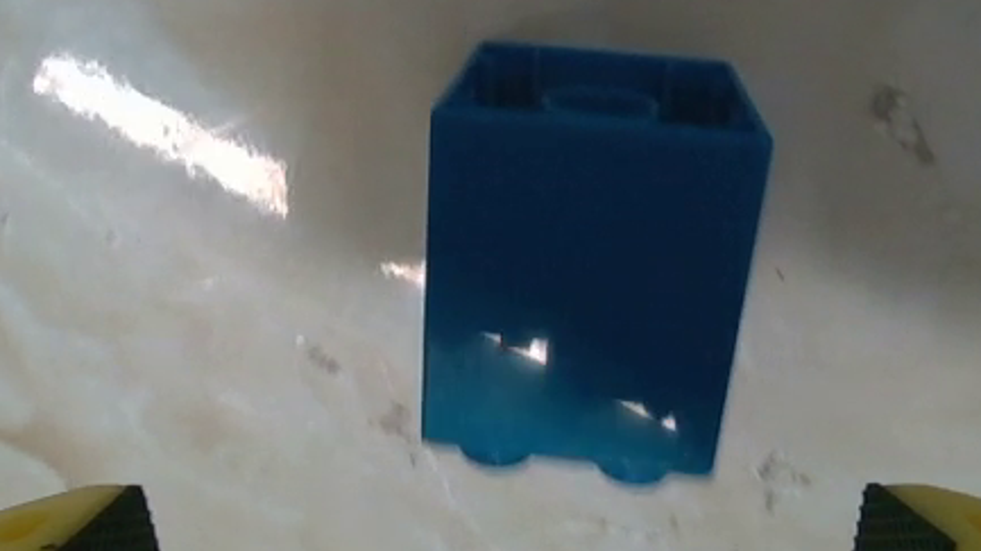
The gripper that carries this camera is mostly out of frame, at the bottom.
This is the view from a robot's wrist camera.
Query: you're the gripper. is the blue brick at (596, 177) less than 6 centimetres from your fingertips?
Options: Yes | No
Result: Yes
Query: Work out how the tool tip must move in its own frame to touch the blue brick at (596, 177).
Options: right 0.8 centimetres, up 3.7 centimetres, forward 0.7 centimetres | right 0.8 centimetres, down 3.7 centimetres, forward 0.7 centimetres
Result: right 0.8 centimetres, up 3.7 centimetres, forward 0.7 centimetres
